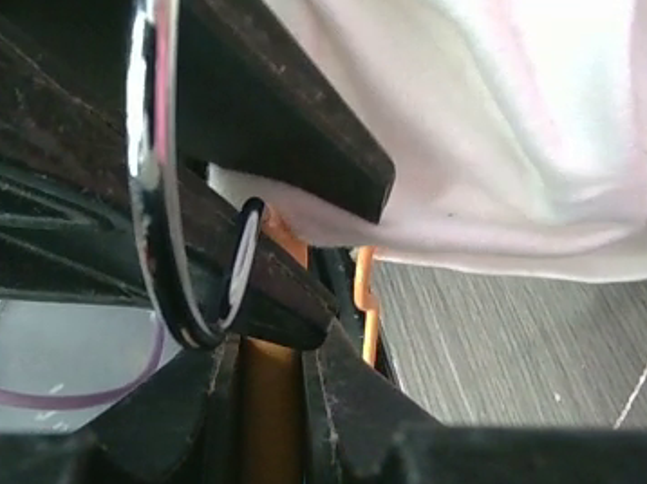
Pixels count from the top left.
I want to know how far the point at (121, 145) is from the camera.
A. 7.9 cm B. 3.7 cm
A. 7.9 cm
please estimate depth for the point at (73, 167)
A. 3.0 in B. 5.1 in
A. 3.0 in
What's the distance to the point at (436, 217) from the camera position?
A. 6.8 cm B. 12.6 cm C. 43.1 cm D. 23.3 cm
B. 12.6 cm
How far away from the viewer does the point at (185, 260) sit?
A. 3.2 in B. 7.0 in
A. 3.2 in
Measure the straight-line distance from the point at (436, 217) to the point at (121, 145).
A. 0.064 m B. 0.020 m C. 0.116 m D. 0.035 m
A. 0.064 m
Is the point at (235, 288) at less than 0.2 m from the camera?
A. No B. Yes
B. Yes
